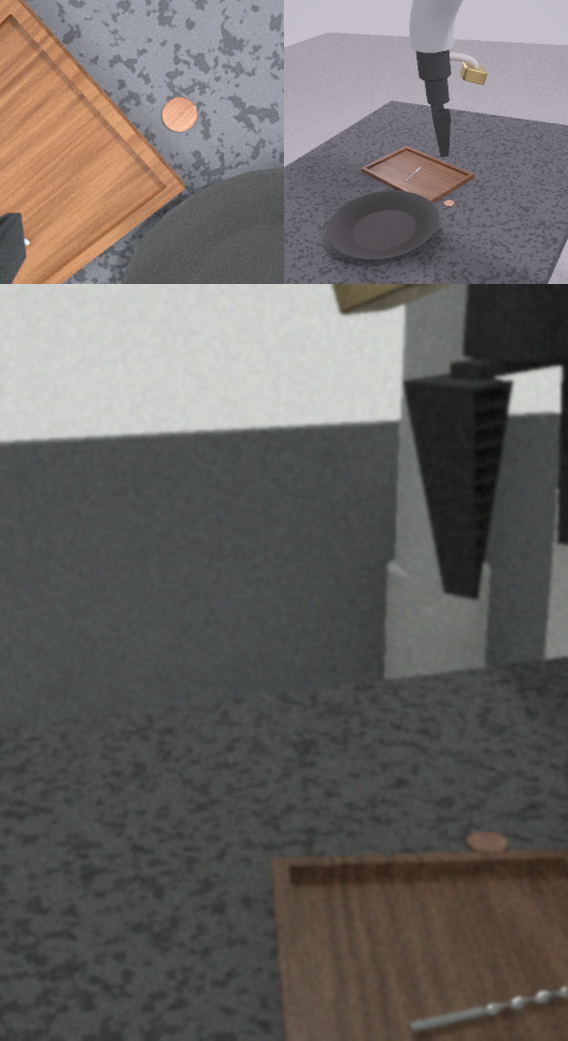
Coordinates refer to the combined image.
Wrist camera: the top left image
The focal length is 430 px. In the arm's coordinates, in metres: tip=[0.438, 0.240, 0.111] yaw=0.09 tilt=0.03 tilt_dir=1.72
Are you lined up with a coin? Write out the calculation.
Coin: pixel (179, 114)
Where the gripper would land: (186, 125)
Gap right in the image ≈ -0.004 m
Gap up in the image ≈ 0.007 m
Image right, in the arm's axes = (cos(yaw), sin(yaw)) = (cos(0.09), sin(0.09)) = (0.996, 0.090)
Image up, in the arm's axes = (-sin(yaw), cos(yaw)) = (-0.090, 0.996)
Move = gap right × image right + gap up × image up = -0.004 × (0.996, 0.090) + 0.007 × (-0.090, 0.996) = (-0.005, 0.007) m
Goal = tip + move = (0.438, 0.240) + (-0.005, 0.007) = (0.433, 0.247) m
Distance to move = √((-0.005)² + 0.007²) = 0.009 m
Lined up (within 0.02 m)? 0.009 < 0.02, so yes
